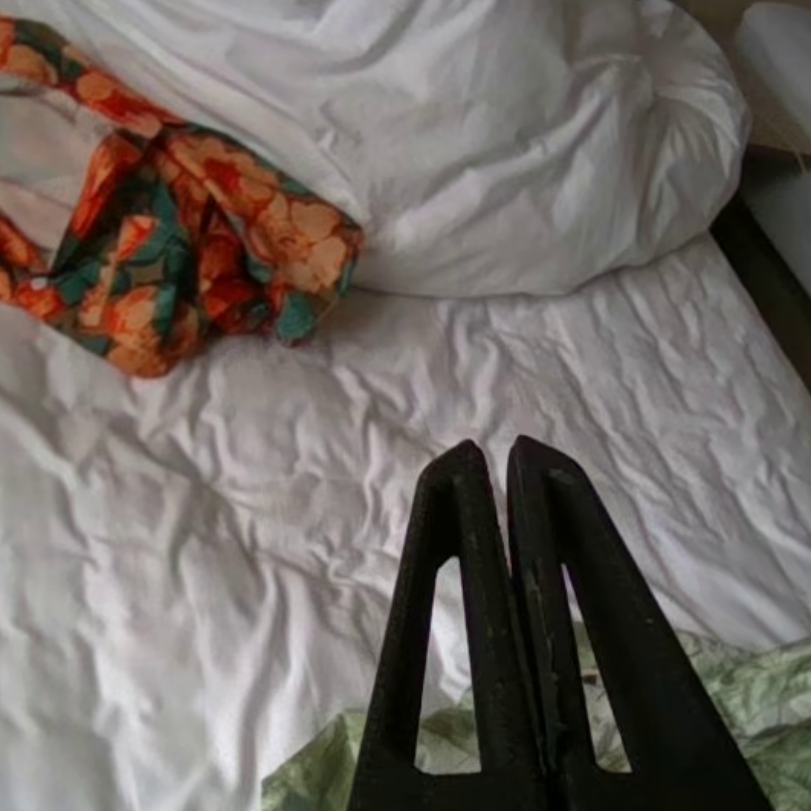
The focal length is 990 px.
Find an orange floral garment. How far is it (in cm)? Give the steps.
Position in the image: (208, 251)
Edge pixels: (10, 303), (132, 91)
Apparent size = √((132 - 10)² + (303 - 91)²) = 245 px
Actual size ≈ 19.8 cm
Depth = focal length · actual size / apparent size = 990 · 19.8 / 245 = 80.0 cm
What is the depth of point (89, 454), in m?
0.723
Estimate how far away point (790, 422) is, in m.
1.046
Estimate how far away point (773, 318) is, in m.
1.896
